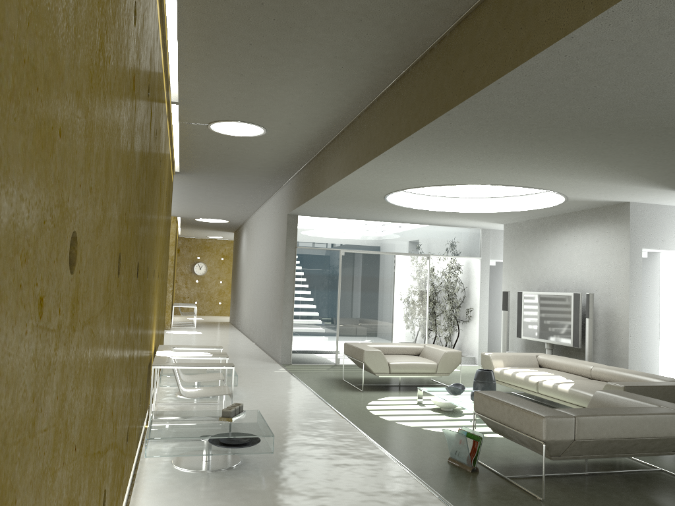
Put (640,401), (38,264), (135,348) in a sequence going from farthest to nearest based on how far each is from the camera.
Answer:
1. (640,401)
2. (135,348)
3. (38,264)

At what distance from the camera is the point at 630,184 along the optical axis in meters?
6.58

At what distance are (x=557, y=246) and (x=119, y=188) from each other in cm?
827

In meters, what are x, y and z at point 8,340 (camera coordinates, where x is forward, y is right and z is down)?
(0.84, -0.47, 0.13)

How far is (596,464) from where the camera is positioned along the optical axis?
495 centimetres

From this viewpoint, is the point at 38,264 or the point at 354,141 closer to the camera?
the point at 38,264

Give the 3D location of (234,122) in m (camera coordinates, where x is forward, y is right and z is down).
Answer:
(7.50, -1.32, -1.68)

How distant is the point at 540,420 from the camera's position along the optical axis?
4054 mm

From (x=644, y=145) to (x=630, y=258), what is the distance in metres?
3.23

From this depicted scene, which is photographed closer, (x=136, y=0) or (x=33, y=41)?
(x=33, y=41)

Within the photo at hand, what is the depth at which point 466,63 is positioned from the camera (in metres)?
3.98

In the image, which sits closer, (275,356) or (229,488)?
(229,488)

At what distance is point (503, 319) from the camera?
33.2 ft

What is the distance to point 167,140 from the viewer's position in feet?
21.6

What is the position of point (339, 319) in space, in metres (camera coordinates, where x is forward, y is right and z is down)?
(10.71, 0.04, 1.23)

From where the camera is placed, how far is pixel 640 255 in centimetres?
775

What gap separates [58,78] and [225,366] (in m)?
4.43

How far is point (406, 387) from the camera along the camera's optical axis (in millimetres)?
8463

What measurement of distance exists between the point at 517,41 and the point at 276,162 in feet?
19.7

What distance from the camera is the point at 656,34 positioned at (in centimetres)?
287

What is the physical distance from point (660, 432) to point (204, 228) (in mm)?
17989

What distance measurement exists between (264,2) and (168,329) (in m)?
14.1

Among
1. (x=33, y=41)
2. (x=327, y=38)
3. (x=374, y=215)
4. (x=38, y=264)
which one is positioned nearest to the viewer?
(x=33, y=41)
